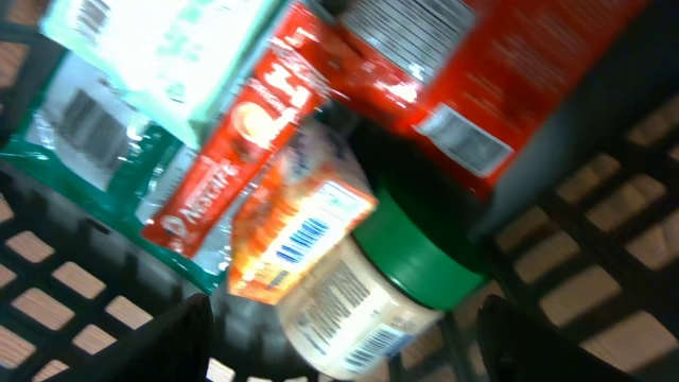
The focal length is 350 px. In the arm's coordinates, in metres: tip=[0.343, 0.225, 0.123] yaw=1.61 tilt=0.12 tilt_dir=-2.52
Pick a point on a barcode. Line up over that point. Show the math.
Barcode: at (470, 146)
Where the gripper would land: (347, 235)
Gap right in the picture: about 0.053 m
Gap up in the picture: about 0.031 m
Picture right, in the arm's axes = (cos(yaw), sin(yaw)) = (cos(1.61), sin(1.61)) = (-0.039, 0.999)
Picture up, in the arm's axes = (-sin(yaw), cos(yaw)) = (-0.999, -0.039)
Move = gap right * picture right + gap up * picture up = 0.053 * (-0.039, 0.999) + 0.031 * (-0.999, -0.039) = (-0.033, 0.052) m
Goal = tip + move = (0.343, 0.225) + (-0.033, 0.052) = (0.310, 0.277) m
Distance to move = sqrt((-0.033)^2 + 0.052^2) = 0.062 m
Lined up before the move (within 0.02 m)? 0.062 >= 0.02, so no
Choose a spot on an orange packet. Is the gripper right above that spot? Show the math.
Orange packet: at (312, 201)
Where the gripper would land: (347, 235)
Gap right in the picture: about -0.013 m
Gap up in the picture: about 0.017 m
Picture right, in the arm's axes = (cos(yaw), sin(yaw)) = (cos(1.61), sin(1.61)) = (-0.039, 0.999)
Picture up, in the arm's axes = (-sin(yaw), cos(yaw)) = (-0.999, -0.039)
Move = gap right * picture right + gap up * picture up = -0.013 * (-0.039, 0.999) + 0.017 * (-0.999, -0.039) = (-0.016, -0.014) m
Goal = tip + move = (0.343, 0.225) + (-0.016, -0.014) = (0.327, 0.211) m
Distance to move = sqrt((-0.016)^2 + (-0.014)^2) = 0.021 m
Lined up (within 0.02 m)? 0.021 >= 0.02, so no
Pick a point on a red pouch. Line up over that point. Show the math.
Red pouch: at (305, 63)
Where the gripper would land: (347, 235)
Gap right in the picture: about -0.019 m
Gap up in the picture: about 0.066 m
Picture right, in the arm's axes = (cos(yaw), sin(yaw)) = (cos(1.61), sin(1.61)) = (-0.039, 0.999)
Picture up, in the arm's axes = (-sin(yaw), cos(yaw)) = (-0.999, -0.039)
Move = gap right * picture right + gap up * picture up = -0.019 * (-0.039, 0.999) + 0.066 * (-0.999, -0.039) = (-0.065, -0.022) m
Goal = tip + move = (0.343, 0.225) + (-0.065, -0.022) = (0.278, 0.203) m
Distance to move = sqrt((-0.065)^2 + (-0.022)^2) = 0.069 m
Lined up before the move (within 0.02 m)? 0.069 >= 0.02, so no
